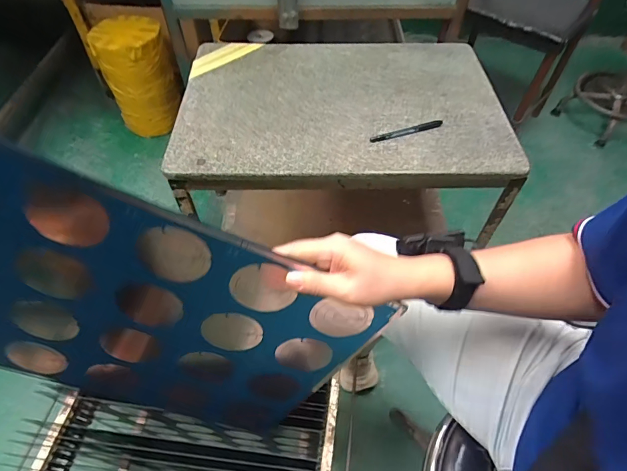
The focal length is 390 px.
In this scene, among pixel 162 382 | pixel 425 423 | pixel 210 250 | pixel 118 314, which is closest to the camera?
pixel 210 250

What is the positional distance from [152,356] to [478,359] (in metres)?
0.396

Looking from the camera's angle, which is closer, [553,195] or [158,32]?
[158,32]

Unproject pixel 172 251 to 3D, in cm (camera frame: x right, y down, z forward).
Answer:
(-12.3, 1.4, 34.0)

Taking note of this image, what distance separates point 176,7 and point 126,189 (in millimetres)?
685

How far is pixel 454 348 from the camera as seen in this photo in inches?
19.85

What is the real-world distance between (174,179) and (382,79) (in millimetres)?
447

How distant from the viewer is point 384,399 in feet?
2.943

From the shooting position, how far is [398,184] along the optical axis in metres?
0.654

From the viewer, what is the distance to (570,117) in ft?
4.885

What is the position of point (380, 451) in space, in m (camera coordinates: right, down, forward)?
(0.149, 0.478, 0.863)

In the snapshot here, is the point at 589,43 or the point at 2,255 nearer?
the point at 2,255

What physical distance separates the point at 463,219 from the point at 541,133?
0.477 meters

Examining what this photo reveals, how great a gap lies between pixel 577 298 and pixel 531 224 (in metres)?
0.985

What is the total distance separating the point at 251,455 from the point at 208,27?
1.256 meters

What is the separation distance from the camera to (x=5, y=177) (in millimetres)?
292

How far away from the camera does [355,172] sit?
62.8 cm

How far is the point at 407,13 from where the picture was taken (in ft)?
2.727

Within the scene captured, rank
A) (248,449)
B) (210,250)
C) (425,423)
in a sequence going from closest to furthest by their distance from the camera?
(210,250) → (248,449) → (425,423)

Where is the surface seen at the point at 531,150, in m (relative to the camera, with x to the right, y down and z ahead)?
(0.718, -0.279, 1.285)

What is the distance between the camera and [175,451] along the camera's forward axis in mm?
705

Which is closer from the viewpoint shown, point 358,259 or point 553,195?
point 358,259

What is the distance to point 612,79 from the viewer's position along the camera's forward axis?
56.25 inches
